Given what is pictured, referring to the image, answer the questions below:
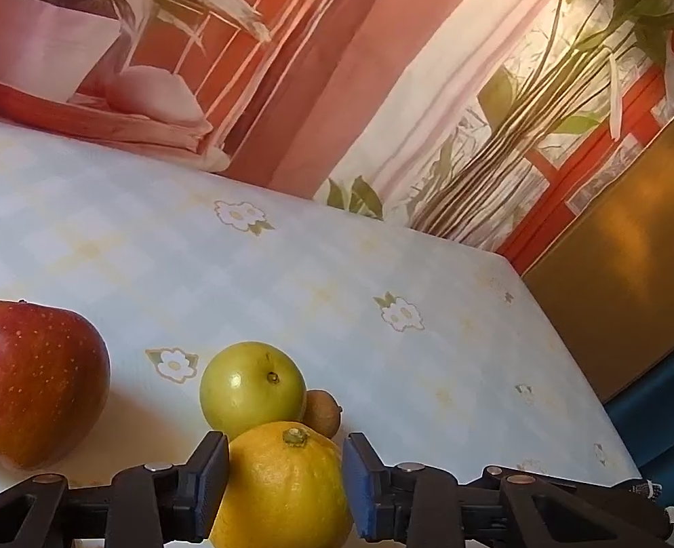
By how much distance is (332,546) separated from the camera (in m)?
0.142

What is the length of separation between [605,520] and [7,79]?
460 mm

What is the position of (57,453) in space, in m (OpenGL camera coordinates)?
(-0.093, -0.059, -0.143)

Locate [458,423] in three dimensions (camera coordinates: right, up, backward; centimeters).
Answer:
(8.5, -10.0, -32.9)

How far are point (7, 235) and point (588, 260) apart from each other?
752 mm

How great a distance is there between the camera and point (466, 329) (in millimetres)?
426

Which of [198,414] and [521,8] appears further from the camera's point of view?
[521,8]

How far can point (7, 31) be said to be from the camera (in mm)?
308

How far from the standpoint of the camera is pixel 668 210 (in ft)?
2.128

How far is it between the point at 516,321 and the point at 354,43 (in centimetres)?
31.8

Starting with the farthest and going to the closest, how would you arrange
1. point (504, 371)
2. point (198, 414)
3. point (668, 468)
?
point (668, 468), point (504, 371), point (198, 414)

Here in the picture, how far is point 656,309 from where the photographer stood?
718 mm

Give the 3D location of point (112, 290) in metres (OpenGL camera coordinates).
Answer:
(-0.114, -0.007, -0.241)

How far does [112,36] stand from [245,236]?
7.98 inches

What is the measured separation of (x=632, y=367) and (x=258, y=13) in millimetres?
798

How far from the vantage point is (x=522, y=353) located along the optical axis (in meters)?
0.466

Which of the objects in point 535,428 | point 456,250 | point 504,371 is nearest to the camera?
point 535,428

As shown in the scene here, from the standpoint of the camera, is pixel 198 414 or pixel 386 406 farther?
pixel 386 406

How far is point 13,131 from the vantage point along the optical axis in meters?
0.284

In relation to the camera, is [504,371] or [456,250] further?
[456,250]

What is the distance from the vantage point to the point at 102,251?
0.835 feet

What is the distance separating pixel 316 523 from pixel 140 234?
8.12 inches

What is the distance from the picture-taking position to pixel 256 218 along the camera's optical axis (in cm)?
36.5
